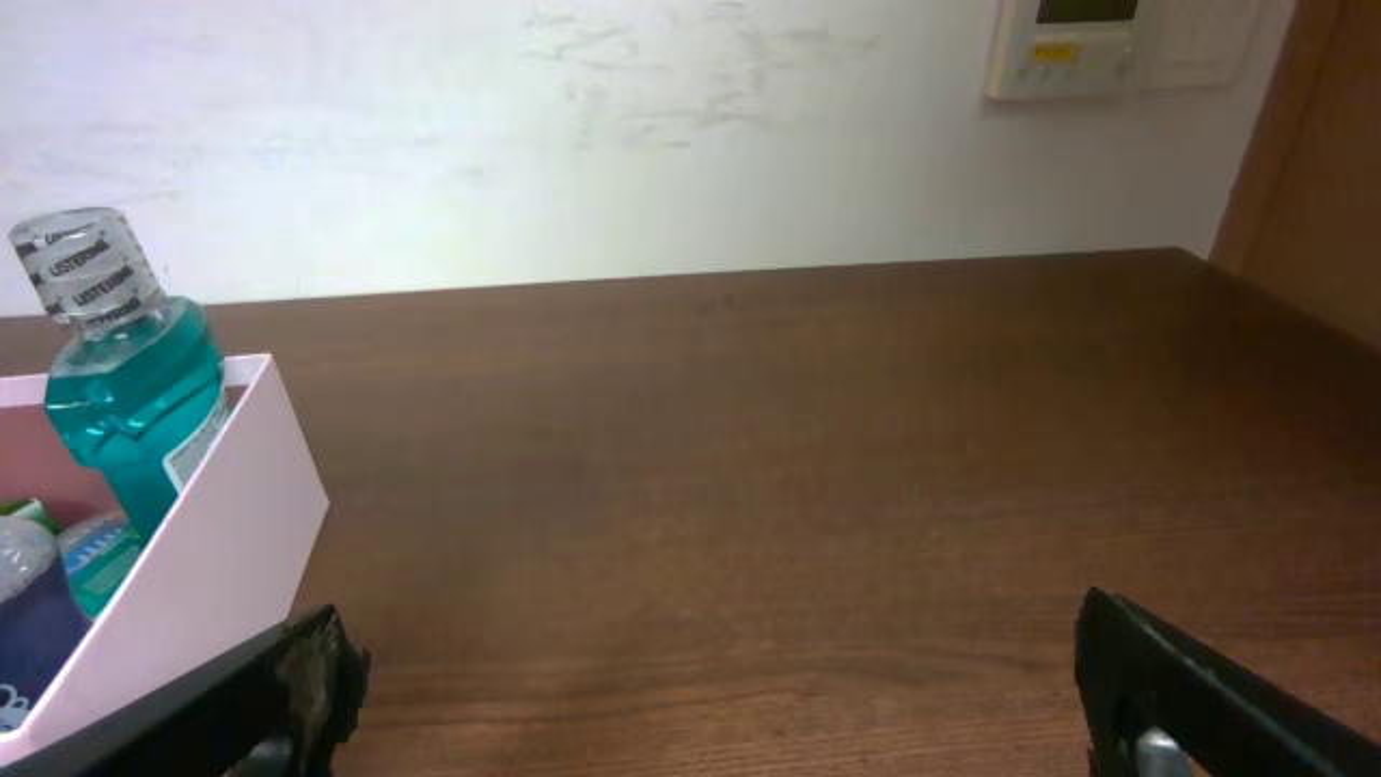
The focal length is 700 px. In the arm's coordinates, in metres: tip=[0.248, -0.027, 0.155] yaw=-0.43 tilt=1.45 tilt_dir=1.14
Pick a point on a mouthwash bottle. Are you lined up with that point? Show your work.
Mouthwash bottle: pixel (137, 391)
Where the gripper would land if lowered vertically: below the picture
Error right in the picture ≈ -0.191 m
Error up in the picture ≈ 0.140 m
Picture right, in the arm's axes = (cos(yaw), sin(yaw)) = (cos(-0.43), sin(-0.43)) = (0.909, -0.417)
Picture up, in the arm's axes = (-sin(yaw), cos(yaw)) = (0.417, 0.909)
Move = error right × picture right + error up × picture up = -0.191 × (0.909, -0.417) + 0.140 × (0.417, 0.909) = (-0.115, 0.207) m
Goal = tip + move = (0.248, -0.027) + (-0.115, 0.207) = (0.133, 0.180) m
Distance to move = √((-0.115)² + 0.207²) = 0.237 m
Lined up (within 0.02 m)? 0.237 ≥ 0.02, so no
